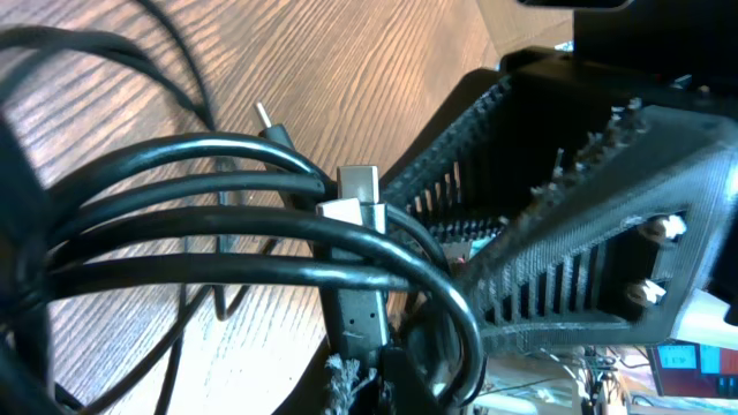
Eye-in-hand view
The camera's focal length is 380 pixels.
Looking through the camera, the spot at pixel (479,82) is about 5.1 inches away.
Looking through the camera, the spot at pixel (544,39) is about 28.8 inches away.
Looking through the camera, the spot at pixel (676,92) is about 3.8 inches away.
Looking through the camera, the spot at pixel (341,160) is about 14.1 inches away.
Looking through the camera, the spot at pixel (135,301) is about 8.3 inches away.
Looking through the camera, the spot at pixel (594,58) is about 4.9 inches away.
